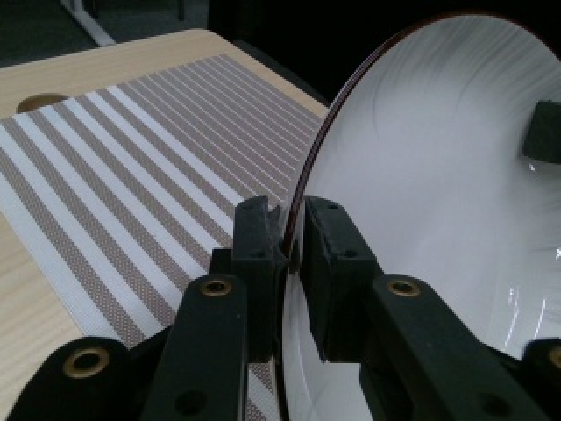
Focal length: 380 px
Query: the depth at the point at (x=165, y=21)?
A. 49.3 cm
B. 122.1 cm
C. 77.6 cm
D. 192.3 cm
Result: D
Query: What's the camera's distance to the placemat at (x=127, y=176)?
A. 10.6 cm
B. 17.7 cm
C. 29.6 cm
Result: C
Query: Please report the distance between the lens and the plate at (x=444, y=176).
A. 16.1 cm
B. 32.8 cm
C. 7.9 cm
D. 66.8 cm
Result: A
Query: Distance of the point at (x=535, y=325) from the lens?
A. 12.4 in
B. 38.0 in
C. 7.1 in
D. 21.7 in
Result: C
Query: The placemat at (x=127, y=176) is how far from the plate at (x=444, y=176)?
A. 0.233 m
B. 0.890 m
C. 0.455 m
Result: A
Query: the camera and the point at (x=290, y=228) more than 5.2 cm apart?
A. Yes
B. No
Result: A
